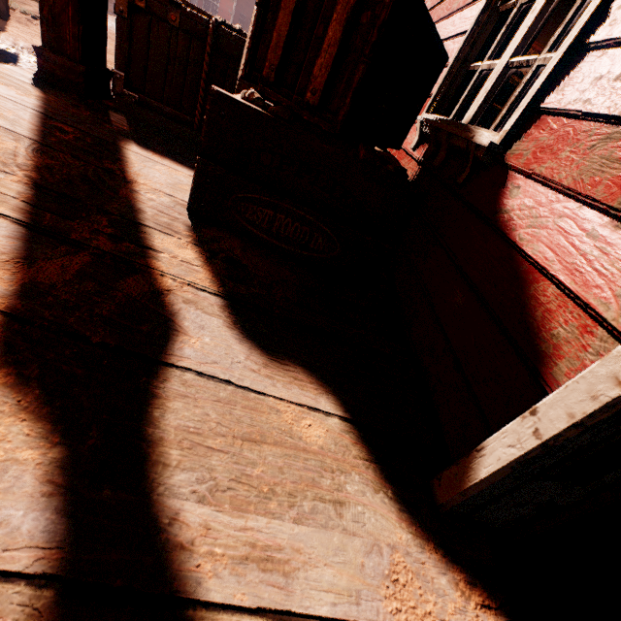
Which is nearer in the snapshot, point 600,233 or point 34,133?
point 600,233

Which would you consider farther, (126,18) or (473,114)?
(126,18)

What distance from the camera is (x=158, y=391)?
84cm

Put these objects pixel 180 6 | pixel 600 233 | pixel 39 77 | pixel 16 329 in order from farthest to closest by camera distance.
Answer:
pixel 180 6, pixel 39 77, pixel 600 233, pixel 16 329

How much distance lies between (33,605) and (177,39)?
350 centimetres

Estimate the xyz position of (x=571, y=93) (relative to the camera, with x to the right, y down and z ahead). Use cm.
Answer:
(95, -79, 113)

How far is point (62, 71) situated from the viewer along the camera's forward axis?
2.25 metres

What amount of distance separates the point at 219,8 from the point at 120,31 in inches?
1341

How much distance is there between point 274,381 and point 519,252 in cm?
98

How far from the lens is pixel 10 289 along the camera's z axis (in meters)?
0.89

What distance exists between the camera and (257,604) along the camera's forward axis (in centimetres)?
60

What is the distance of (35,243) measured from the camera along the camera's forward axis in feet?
3.48

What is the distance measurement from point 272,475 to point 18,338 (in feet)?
2.43

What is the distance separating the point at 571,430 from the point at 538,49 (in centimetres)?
635

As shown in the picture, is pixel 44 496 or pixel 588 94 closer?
pixel 44 496

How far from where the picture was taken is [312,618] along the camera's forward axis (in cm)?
61

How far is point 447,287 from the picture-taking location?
144cm

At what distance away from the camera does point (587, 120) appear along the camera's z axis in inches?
41.1

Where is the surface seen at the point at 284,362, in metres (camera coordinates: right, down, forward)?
(-0.09, 0.19, 1.11)

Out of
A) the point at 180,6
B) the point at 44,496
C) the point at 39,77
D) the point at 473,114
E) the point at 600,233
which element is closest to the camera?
the point at 44,496

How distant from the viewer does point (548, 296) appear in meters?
0.95

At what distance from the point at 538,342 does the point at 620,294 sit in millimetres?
224

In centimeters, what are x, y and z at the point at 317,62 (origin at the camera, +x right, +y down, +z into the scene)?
(3, -112, 140)
